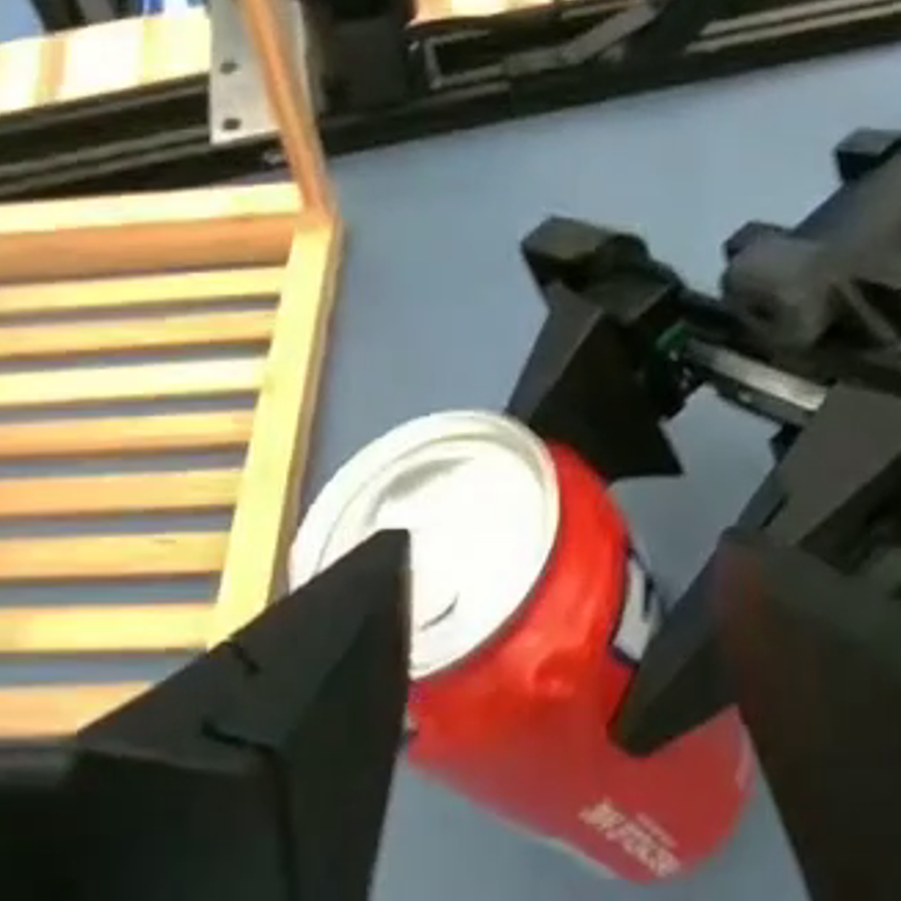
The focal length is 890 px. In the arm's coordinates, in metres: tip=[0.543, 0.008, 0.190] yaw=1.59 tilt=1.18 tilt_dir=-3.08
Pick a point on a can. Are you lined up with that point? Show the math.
Can: at (502, 629)
Going straight down, the gripper lands at: (586, 782)
Error right in the image ≈ -0.012 m
Error up in the image ≈ 0.011 m
Image right, in the arm's axes = (cos(yaw), sin(yaw)) = (cos(1.59), sin(1.59)) = (-0.019, 1.000)
Image up, in the arm's axes = (-sin(yaw), cos(yaw)) = (-1.000, -0.019)
Move = error right × image right + error up × image up = -0.012 × (-0.019, 1.000) + 0.011 × (-1.000, -0.019) = (-0.011, -0.012) m
New position = tip + move = (0.543, 0.008) + (-0.011, -0.012) = (0.532, -0.004) m
Length of the move = √((-0.011)² + (-0.012)²) = 0.016 m
Lined up (within 0.02 m)? 0.016 < 0.02, so yes
